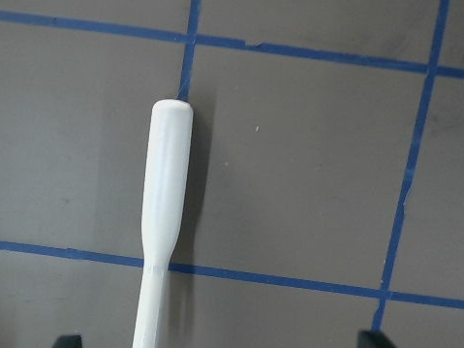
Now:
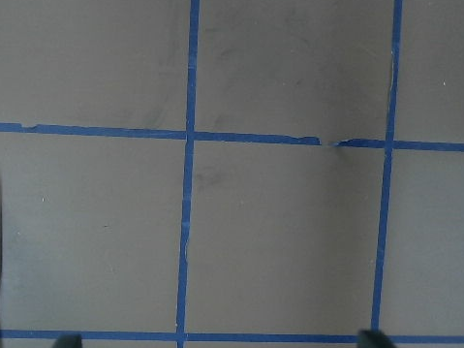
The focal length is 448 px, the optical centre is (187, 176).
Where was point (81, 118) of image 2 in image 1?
[312, 40]
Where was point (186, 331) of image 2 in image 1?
[391, 289]
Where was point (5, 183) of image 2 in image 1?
[218, 107]
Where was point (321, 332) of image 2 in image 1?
out of view
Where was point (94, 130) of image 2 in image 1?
[324, 54]
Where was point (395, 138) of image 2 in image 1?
out of view
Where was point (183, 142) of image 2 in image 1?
[423, 76]
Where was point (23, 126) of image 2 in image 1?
[247, 43]
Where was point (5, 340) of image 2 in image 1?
[196, 277]
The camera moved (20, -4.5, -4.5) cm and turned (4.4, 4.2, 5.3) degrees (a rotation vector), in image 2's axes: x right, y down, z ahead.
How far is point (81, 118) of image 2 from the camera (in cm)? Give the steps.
In image 1: (312, 40)
Lens distortion: small
Corrected for the turn = (312, 40) rotated by (-4.4, -4.2, -5.3) degrees = (264, 70)
Shift in x = 264 - 81 = 183 px
Pixels from centre = 264 - 187 = 77 px
Depth = (focal length × move right - pixels from centre × move ahead) / shift = (448 × 20 - 77 × (-4.5)) / 183 = (8960 - (-346.5)) / 183 = 9306.5 / 183 = 50.9 cm
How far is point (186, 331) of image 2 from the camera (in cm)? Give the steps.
In image 1: (391, 289)
Lens distortion: small
Corrected for the turn = (391, 289) rotated by (-4.4, -4.2, -5.3) degrees = (367, 304)
Shift in x = 367 - 186 = 181 px
Pixels from centre = 367 - 187 = 180 px
Depth = (focal length × move right - pixels from centre × move ahead) / shift = (448 × 20 - 180 × (-4.5)) / 181 = (8960 - (-810)) / 181 = 9770 / 181 = 54.0 cm
